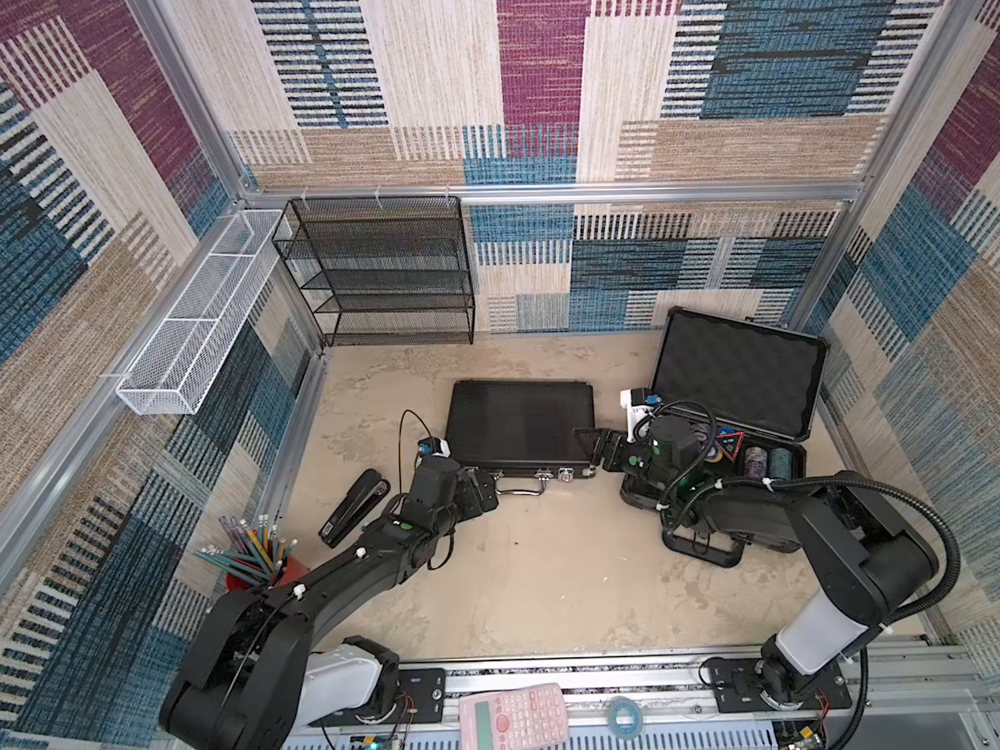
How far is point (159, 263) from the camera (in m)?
0.755
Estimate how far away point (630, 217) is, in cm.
103.3
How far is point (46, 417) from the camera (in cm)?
57.3
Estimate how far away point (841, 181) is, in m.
0.957
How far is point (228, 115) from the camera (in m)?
0.848
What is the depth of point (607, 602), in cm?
84.0
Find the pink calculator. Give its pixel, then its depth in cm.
(505, 725), 71.2 cm
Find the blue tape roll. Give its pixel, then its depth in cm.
(616, 705), 73.1 cm
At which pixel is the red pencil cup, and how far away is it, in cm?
(247, 545), 77.1 cm
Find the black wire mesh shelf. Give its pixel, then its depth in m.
(373, 270), 1.118 m
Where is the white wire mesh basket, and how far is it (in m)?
(175, 368), 0.719 m
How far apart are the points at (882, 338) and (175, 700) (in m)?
1.158
